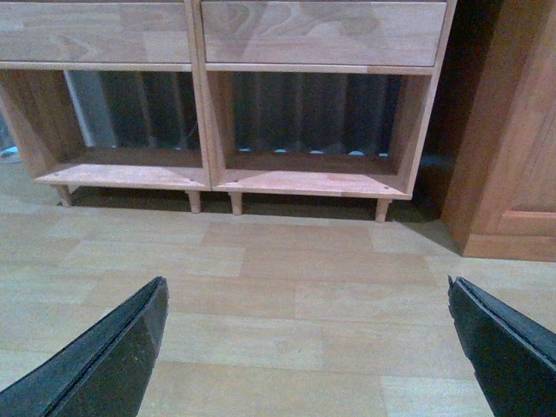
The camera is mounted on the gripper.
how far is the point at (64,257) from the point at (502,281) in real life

I get 112.3 cm.

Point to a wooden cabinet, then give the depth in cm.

(512,130), 76.8 cm

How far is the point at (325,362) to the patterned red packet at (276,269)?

I can't tell, because I don't see any patterned red packet.

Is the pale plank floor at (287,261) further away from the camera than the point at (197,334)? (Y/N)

Y

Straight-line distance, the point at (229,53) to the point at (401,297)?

Looks like 73.0 cm.

